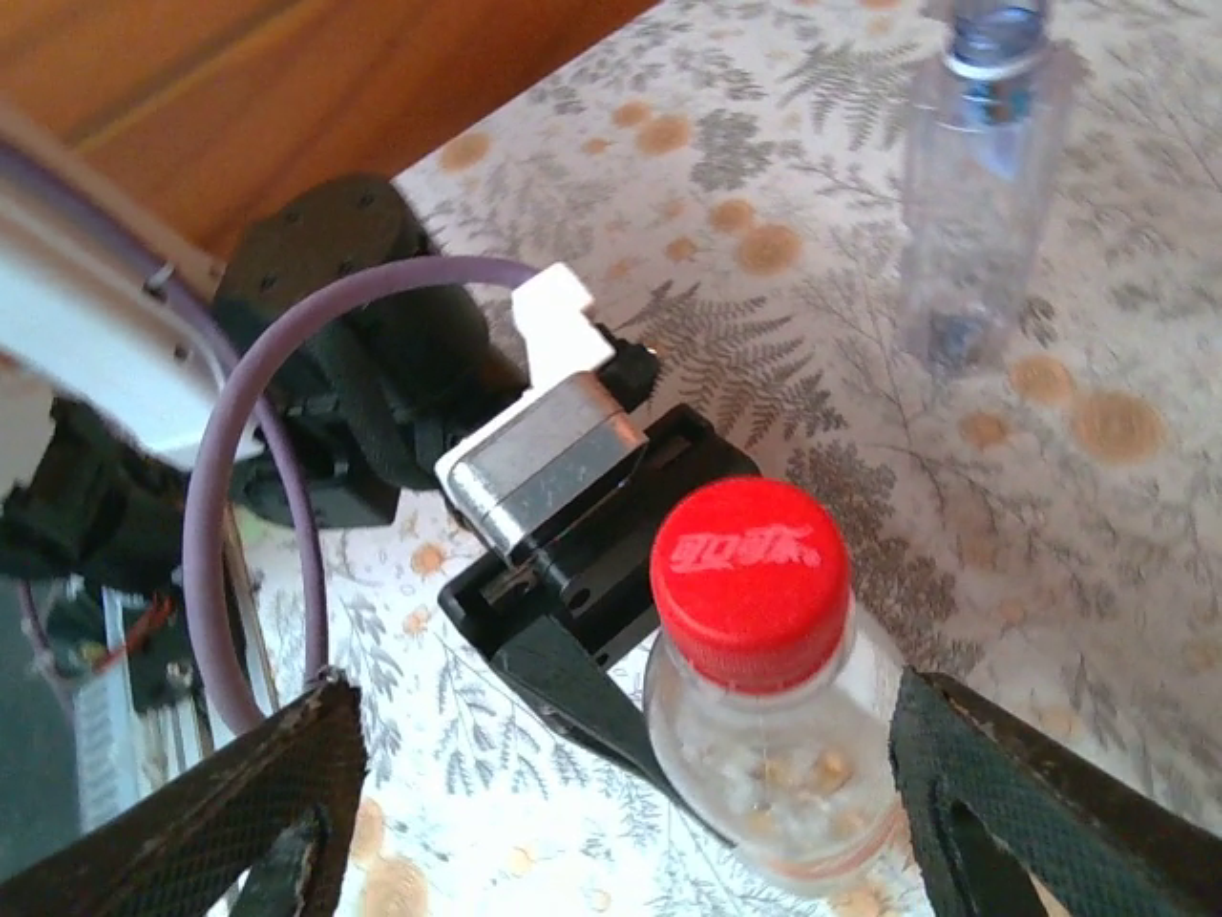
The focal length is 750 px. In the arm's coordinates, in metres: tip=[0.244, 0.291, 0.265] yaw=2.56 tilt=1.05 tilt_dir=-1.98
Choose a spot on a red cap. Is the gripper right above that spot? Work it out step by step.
Red cap: at (749, 579)
Where the gripper would land: (805, 853)
Gap right in the picture ≈ 0.017 m (measured parallel to the ground, though from here the point appears left of the landing spot)
Gap up in the picture ≈ 0.018 m
Picture right, in the arm's axes = (cos(yaw), sin(yaw)) = (cos(2.56), sin(2.56)) = (-0.836, 0.549)
Picture up, in the arm's axes = (-sin(yaw), cos(yaw)) = (-0.549, -0.836)
Move = gap right × picture right + gap up × picture up = 0.017 × (-0.836, 0.549) + 0.018 × (-0.549, -0.836) = (-0.024, -0.006) m
New position = tip + move = (0.244, 0.291) + (-0.024, -0.006) = (0.220, 0.285) m
Distance to move = √((-0.024)² + (-0.006)²) = 0.025 m
Lined up (within 0.02 m)? 0.025 ≥ 0.02, so no
